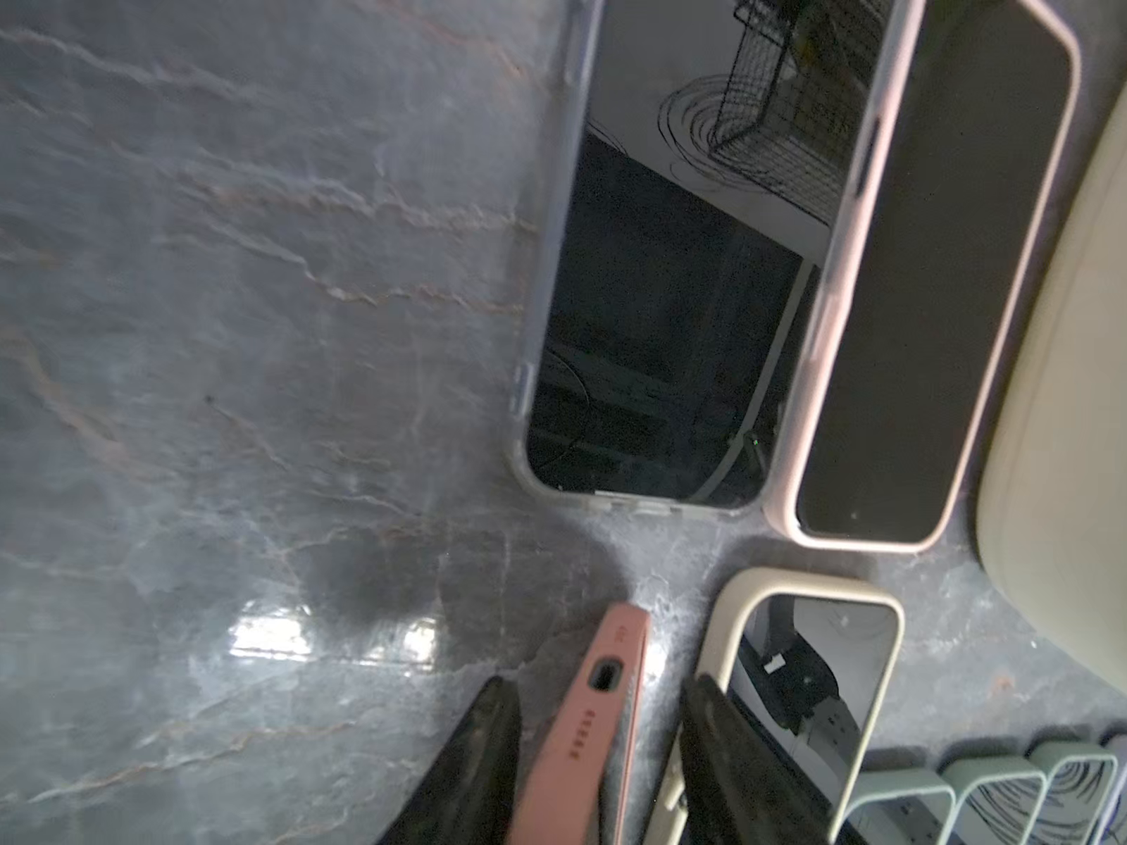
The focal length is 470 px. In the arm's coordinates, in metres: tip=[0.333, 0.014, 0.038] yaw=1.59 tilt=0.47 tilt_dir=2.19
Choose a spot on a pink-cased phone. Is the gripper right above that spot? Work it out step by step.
Pink-cased phone: pixel (557, 805)
Spot straight below the gripper: (598, 694)
Error right in the picture ≈ -0.015 m
Error up in the picture ≈ 0.002 m
Picture right, in the arm's axes = (cos(yaw), sin(yaw)) = (cos(1.59), sin(1.59)) = (-0.019, 1.000)
Picture up, in the arm's axes = (-sin(yaw), cos(yaw)) = (-1.000, -0.019)
Move = error right × picture right + error up × picture up = -0.015 × (-0.019, 1.000) + 0.002 × (-1.000, -0.019) = (-0.002, -0.015) m
Goal = tip + move = (0.333, 0.014) + (-0.002, -0.015) = (0.331, -0.001) m
Distance to move = √((-0.002)² + (-0.015)²) = 0.015 m
Lined up (within 0.02 m)? 0.015 < 0.02, so yes
